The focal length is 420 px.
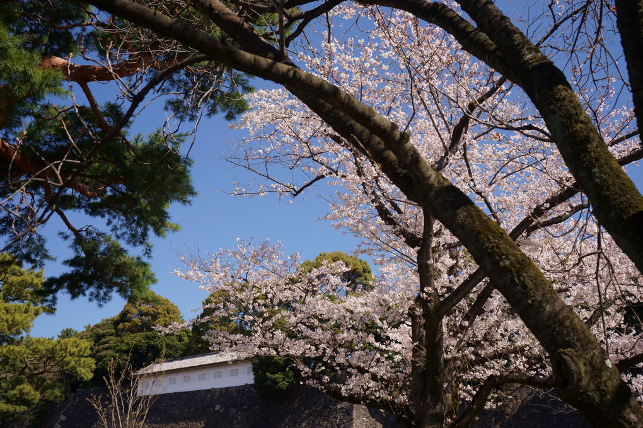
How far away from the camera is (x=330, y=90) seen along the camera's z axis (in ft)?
6.68

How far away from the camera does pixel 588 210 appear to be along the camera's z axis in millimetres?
2254

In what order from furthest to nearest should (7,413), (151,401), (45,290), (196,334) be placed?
(196,334) > (151,401) > (7,413) > (45,290)

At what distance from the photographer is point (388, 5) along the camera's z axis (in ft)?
9.68

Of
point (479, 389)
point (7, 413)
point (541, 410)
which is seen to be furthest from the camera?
point (7, 413)

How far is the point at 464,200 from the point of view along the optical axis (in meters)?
1.91

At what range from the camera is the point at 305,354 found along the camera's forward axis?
7160 mm

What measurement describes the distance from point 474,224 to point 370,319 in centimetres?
496

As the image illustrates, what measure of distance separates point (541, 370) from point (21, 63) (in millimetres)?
7285

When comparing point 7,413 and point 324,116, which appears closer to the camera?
point 324,116

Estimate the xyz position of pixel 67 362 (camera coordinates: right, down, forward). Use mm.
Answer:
(-7489, 4380, 12453)

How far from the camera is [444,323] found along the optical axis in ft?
15.6

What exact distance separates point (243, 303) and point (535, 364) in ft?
12.9

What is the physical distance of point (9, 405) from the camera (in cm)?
1306

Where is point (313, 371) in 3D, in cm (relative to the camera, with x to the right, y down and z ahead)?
(-11, 218, 585)

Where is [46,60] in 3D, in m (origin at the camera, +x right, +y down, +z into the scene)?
(-3.74, -2.09, 5.75)

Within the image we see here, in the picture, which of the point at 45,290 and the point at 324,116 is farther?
the point at 45,290

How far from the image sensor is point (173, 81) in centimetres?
646

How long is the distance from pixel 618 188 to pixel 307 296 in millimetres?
4976

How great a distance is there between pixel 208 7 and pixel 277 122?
165 inches

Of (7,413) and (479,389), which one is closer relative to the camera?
(479,389)

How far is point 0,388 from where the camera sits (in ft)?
42.6

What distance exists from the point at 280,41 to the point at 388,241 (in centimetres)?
345
